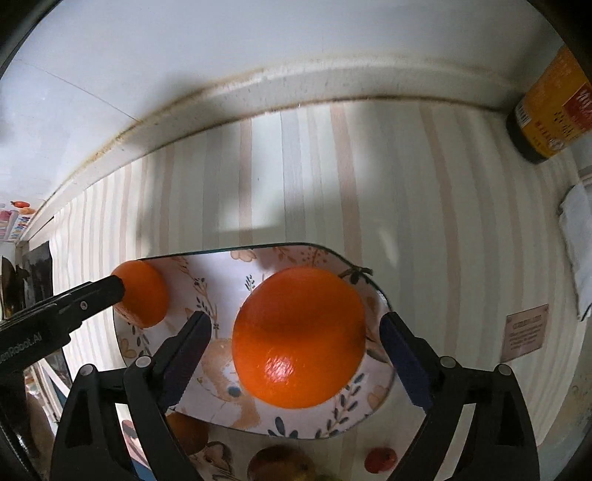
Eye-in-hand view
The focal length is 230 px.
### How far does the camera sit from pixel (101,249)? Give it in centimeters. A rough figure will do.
23 cm

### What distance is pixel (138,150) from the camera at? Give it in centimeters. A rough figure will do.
21 cm

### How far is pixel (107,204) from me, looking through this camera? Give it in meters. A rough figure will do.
0.24 m

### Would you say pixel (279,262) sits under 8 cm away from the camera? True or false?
False

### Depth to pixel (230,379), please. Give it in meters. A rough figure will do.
0.18 m

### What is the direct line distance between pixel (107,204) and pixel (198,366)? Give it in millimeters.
250 mm

